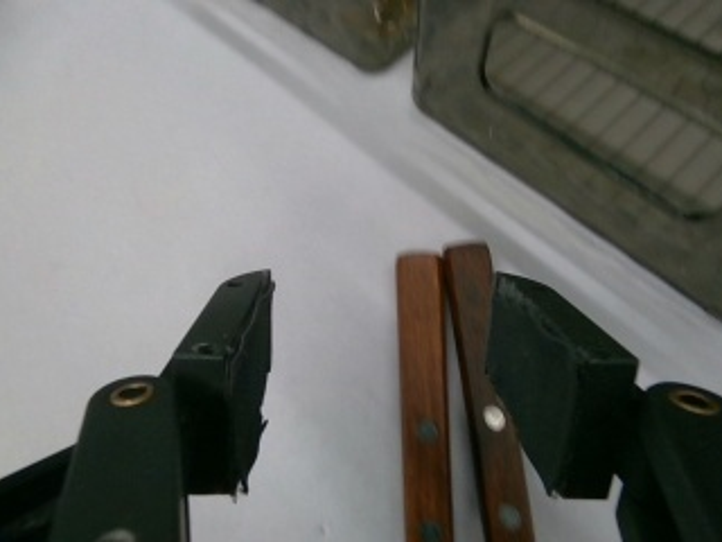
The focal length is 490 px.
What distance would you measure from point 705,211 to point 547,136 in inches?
1.99

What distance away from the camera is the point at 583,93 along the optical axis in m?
0.21

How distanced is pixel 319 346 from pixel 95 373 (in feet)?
0.27

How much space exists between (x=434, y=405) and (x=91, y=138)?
0.19 metres

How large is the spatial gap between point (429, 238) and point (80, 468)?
0.493ft

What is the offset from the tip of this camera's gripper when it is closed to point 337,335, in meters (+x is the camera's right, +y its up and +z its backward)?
(-0.010, -0.016, -0.058)

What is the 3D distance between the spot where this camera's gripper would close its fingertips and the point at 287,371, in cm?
6.6

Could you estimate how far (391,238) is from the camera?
187mm

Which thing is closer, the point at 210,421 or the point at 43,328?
the point at 210,421

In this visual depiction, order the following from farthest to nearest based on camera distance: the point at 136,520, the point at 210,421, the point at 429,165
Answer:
the point at 429,165 > the point at 210,421 > the point at 136,520

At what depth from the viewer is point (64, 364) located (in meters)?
0.17

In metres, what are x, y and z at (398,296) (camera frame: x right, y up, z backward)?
(0.012, -0.009, -0.168)

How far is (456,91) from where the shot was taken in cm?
18.4

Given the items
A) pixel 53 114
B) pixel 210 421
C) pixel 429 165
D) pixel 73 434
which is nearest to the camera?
pixel 210 421

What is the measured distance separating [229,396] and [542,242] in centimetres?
14.5

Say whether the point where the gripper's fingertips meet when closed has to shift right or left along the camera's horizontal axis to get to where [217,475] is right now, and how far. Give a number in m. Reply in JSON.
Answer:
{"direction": "left", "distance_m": 0.023}

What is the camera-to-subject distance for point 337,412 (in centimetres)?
16.0

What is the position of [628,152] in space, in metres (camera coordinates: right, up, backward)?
(0.102, 0.045, -0.193)

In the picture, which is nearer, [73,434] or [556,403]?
[556,403]

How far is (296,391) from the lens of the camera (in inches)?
6.42

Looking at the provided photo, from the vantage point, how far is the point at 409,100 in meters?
0.21

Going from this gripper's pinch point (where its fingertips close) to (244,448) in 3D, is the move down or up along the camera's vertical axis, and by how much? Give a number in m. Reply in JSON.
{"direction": "down", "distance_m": 0.021}

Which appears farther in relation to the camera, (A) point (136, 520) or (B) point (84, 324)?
(B) point (84, 324)

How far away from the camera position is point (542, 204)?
0.622 ft

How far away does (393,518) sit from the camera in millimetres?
146

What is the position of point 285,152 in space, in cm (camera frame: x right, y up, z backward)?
(-3.2, 5.1, -20.8)

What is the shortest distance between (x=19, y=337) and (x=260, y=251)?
98mm
